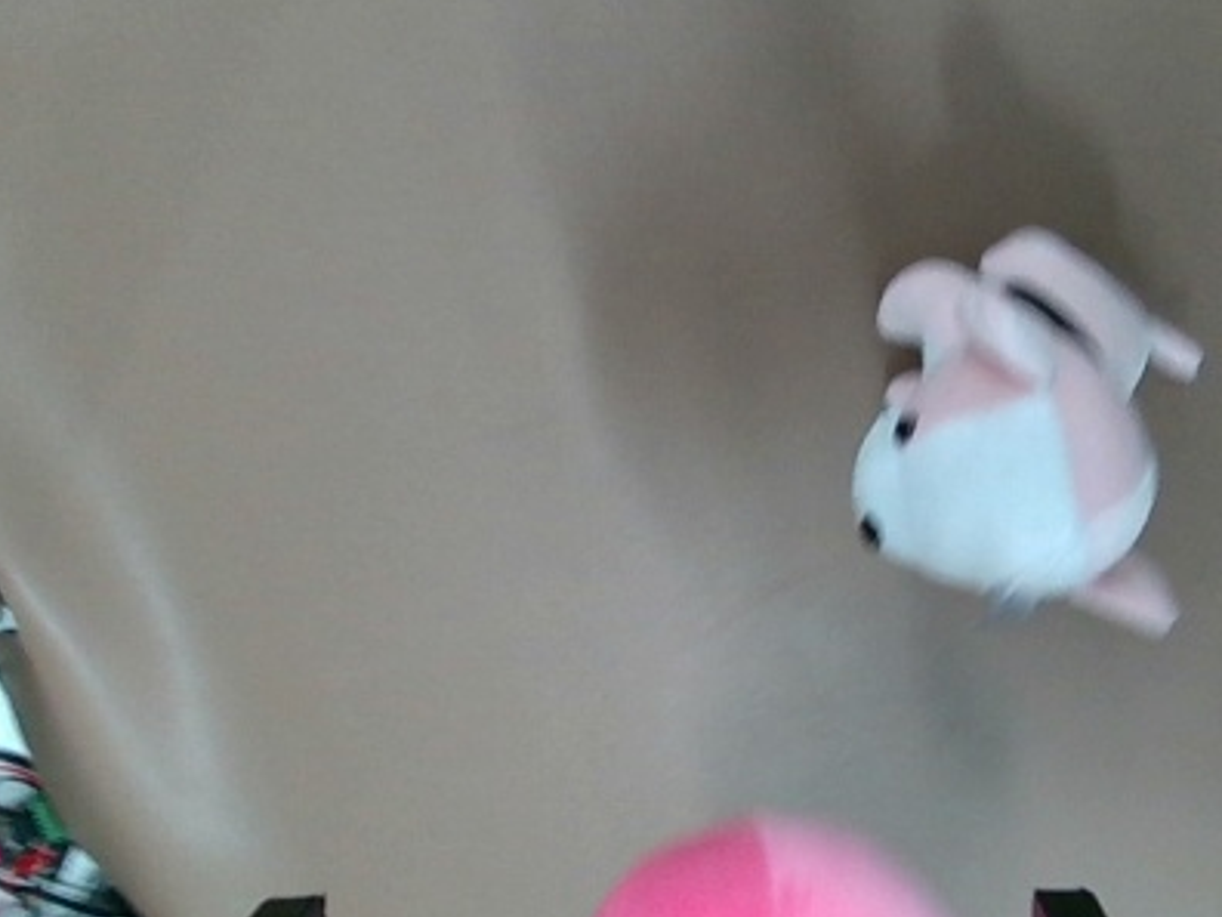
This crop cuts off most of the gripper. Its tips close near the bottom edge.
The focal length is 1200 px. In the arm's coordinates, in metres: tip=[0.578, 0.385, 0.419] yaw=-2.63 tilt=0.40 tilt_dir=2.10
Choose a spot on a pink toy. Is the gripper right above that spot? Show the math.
Pink toy: pixel (955, 449)
Where the gripper would land: (714, 153)
Offset right in the image ≈ 0.093 m
Offset up in the image ≈ -0.089 m
Image right, in the arm's axes = (cos(yaw), sin(yaw)) = (cos(-2.63), sin(-2.63)) = (-0.872, -0.490)
Image up, in the arm's axes = (-sin(yaw), cos(yaw)) = (0.490, -0.872)
Move = offset right × image right + offset up × image up = 0.093 × (-0.872, -0.490) + (-0.089) × (0.490, -0.872) = (-0.125, 0.032) m
New position = tip + move = (0.578, 0.385) + (-0.125, 0.032) = (0.453, 0.417) m
Distance to move = √((-0.125)² + 0.032²) = 0.129 m
Lined up (within 0.02 m)? 0.129 ≥ 0.02, so no
